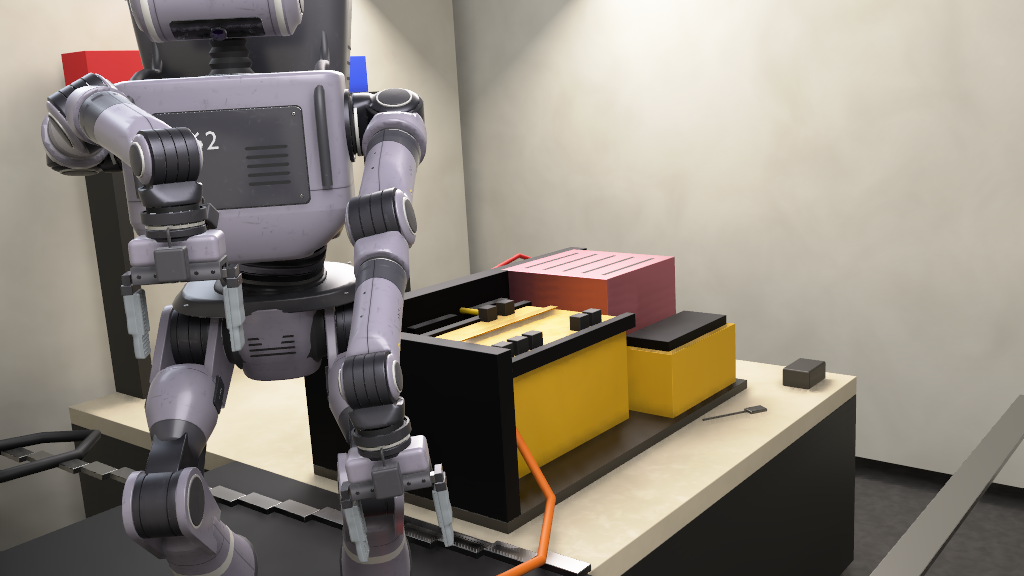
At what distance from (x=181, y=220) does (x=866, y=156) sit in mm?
3270

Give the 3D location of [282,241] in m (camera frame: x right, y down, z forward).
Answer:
(-0.358, -0.073, 1.515)

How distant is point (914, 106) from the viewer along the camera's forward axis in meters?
3.631

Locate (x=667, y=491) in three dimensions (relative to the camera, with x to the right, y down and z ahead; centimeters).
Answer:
(37.8, 49.5, 236.2)

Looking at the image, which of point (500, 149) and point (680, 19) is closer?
point (680, 19)

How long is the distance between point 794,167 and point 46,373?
2948mm

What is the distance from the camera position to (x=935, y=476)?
4.042 meters

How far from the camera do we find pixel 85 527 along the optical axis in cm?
234.9

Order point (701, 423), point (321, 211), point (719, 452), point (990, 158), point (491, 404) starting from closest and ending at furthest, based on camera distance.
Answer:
point (321, 211)
point (491, 404)
point (719, 452)
point (701, 423)
point (990, 158)

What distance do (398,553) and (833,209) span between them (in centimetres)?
274.5

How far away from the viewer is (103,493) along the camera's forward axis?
10.776 feet

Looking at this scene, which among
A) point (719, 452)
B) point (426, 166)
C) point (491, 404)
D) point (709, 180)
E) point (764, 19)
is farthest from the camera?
point (426, 166)

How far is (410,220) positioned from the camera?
4.339 ft

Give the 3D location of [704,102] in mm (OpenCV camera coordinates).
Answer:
(826, -796, 4163)

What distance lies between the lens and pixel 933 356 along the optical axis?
3.765 m

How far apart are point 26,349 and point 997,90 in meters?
3.510

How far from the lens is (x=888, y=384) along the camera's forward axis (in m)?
3.897

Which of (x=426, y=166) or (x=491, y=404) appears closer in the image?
(x=491, y=404)

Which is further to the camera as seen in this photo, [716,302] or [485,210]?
[485,210]

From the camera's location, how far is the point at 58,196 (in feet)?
11.052

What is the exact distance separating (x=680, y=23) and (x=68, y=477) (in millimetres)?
3017

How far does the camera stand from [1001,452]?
244.3 centimetres

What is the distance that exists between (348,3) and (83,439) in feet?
6.154
